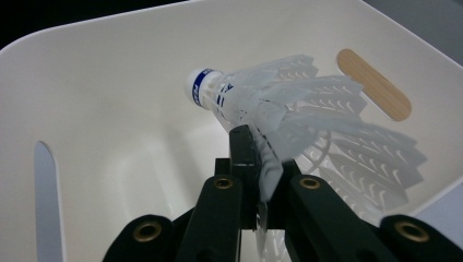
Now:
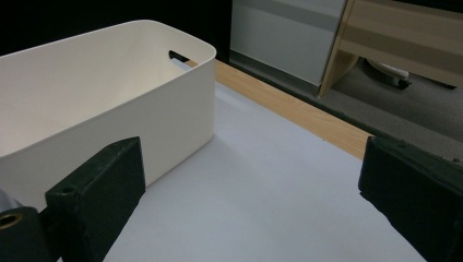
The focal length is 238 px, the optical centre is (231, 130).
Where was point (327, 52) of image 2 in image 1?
out of view
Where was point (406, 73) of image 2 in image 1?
out of view
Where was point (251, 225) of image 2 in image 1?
out of view
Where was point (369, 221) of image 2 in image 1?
out of view
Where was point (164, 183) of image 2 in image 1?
out of view
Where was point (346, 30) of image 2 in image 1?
out of view
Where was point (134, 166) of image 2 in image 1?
on the gripper
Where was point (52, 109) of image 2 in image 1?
[151, 103]
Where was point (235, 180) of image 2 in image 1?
out of view
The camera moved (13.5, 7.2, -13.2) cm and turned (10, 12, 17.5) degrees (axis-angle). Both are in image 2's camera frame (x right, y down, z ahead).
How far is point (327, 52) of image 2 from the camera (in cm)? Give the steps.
Match in image 1: out of view, so can't triangulate
Estimated depth ≈ 134.4 cm
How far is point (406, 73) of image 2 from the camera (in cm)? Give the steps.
Match in image 1: out of view, so can't triangulate
Estimated depth ≈ 156.5 cm
